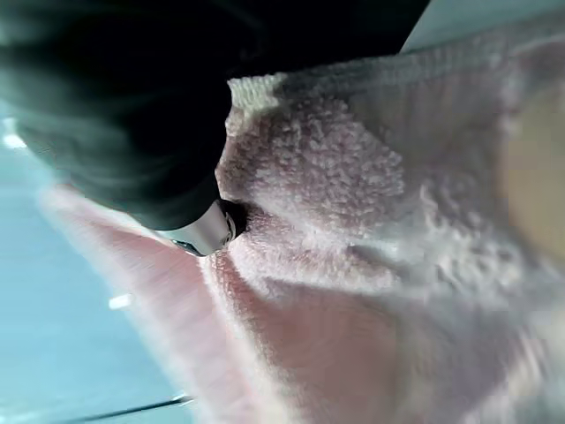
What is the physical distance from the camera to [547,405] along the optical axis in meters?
0.177

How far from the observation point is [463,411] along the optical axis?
19.4cm

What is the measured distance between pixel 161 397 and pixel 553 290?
36.5 centimetres

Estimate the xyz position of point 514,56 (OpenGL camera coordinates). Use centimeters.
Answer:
(12.5, 8.6, -13.9)

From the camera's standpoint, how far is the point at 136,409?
325mm

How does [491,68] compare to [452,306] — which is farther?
[452,306]

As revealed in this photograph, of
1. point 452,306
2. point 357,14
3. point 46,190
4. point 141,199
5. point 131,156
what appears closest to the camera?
point 131,156

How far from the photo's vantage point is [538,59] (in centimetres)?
13.5

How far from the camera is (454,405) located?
0.194 m

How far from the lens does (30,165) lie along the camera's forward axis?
257 millimetres

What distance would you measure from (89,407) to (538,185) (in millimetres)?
467

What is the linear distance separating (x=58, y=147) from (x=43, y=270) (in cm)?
29.9

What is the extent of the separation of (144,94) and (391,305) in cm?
18.3

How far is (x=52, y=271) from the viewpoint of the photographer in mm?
287

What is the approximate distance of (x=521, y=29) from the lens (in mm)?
135

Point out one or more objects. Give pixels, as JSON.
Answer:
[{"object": "cloth", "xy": [353, 193]}]

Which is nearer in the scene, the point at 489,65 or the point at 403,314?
the point at 489,65

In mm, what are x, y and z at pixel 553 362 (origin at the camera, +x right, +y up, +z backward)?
(180, -87, -171)
